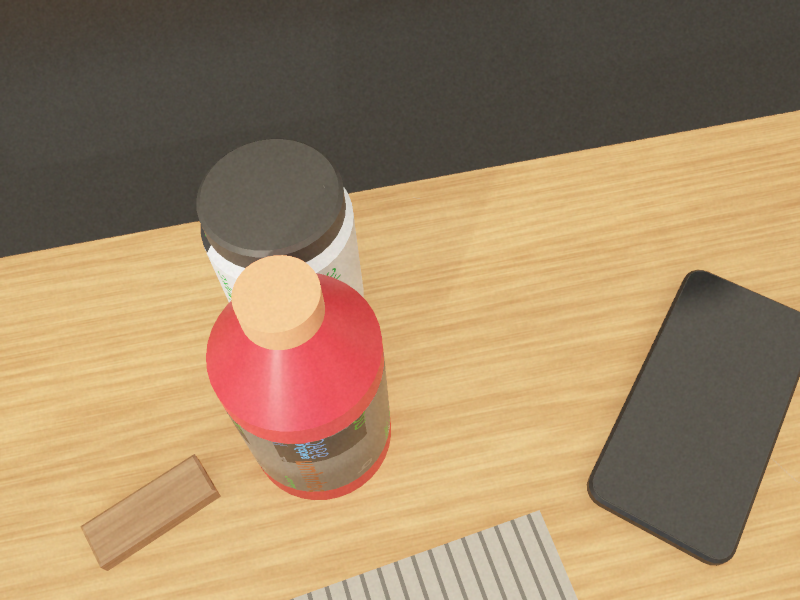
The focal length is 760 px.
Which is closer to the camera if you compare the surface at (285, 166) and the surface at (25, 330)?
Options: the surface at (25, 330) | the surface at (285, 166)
the surface at (285, 166)
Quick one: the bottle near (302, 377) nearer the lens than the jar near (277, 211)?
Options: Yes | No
Yes
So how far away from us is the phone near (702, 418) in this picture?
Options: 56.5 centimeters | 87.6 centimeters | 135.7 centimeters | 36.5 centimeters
36.5 centimeters
